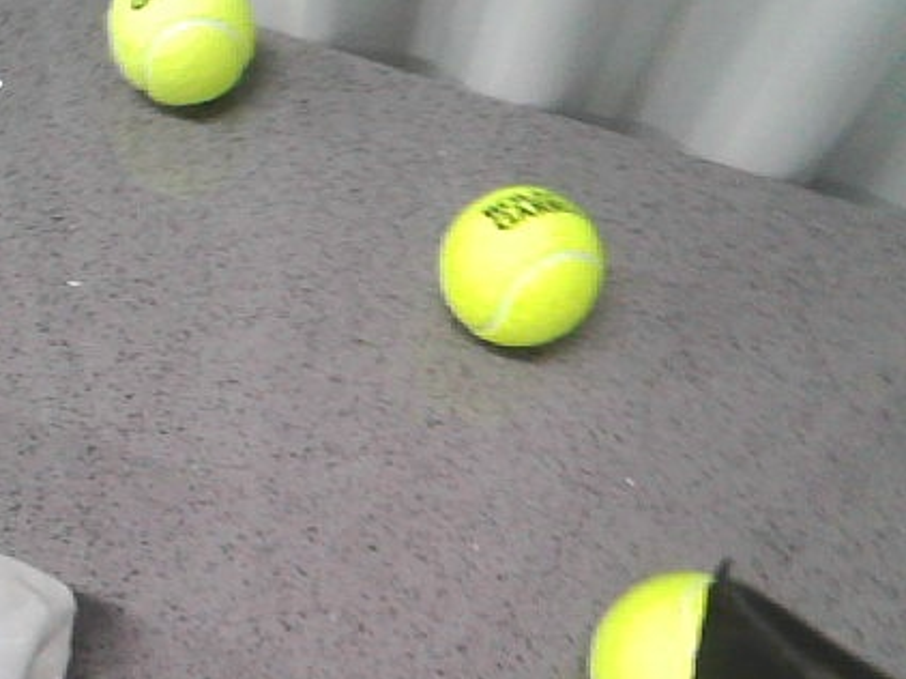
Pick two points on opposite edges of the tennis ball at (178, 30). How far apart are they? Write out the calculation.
Actual size ≈ 6.8 cm
Edge pixels: (108, 30), (254, 30)
Size in the image = 254 - 108 = 146 px
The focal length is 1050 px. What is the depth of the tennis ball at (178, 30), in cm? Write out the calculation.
Depth = focal length * actual size / size in the image = 1050 * 6.8 / 146 = 48.9 cm
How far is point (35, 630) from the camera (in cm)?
31.1
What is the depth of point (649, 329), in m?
0.485
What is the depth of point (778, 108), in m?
0.533
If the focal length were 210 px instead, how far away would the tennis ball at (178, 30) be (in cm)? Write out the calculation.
Depth = focal length * actual size / size in the image = 210 * 6.8 / 146 = 9.8 cm
